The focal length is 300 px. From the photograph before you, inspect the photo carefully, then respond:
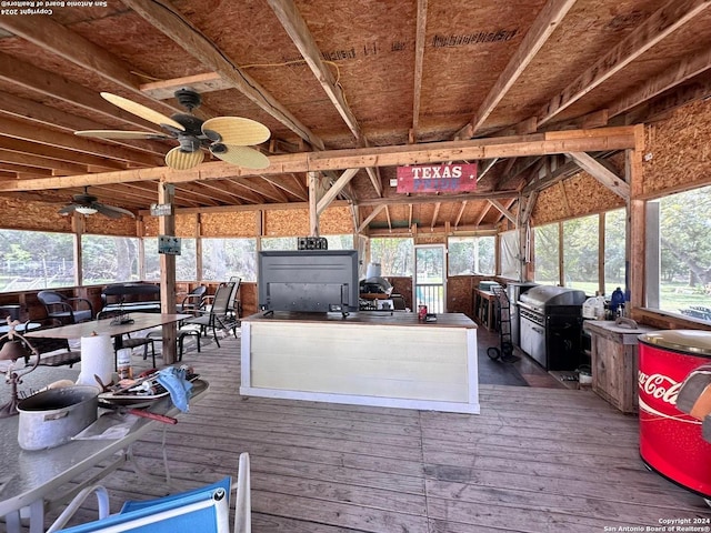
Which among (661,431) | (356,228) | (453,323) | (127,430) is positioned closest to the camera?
(127,430)

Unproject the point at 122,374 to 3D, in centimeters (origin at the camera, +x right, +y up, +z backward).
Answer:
(-131, -61, -169)

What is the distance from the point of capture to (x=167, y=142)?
414cm

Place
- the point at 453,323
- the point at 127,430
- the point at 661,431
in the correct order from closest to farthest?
the point at 127,430 → the point at 661,431 → the point at 453,323

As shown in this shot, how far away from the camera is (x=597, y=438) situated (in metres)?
2.43

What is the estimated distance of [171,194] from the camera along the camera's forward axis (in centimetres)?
447

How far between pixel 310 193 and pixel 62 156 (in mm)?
3579

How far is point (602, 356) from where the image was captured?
3.07 m

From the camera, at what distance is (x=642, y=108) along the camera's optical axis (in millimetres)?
3156

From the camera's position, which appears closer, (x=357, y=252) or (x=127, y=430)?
(x=127, y=430)

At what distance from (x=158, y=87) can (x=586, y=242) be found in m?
5.50

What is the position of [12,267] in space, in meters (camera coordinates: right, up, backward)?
(-6.89, -0.01, -6.03)

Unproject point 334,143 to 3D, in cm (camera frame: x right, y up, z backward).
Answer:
(-30, 177, -432)

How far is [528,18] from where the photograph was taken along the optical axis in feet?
6.65

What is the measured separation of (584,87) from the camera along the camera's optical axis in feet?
8.63

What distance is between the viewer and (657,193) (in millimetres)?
2980

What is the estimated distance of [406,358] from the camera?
2986 millimetres

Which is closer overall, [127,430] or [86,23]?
[127,430]

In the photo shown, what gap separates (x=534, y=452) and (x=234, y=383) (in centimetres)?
315

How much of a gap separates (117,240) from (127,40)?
7634 mm

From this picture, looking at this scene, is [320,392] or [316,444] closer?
[316,444]

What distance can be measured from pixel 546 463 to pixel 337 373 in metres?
1.88

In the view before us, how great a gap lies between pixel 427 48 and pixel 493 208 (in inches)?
263
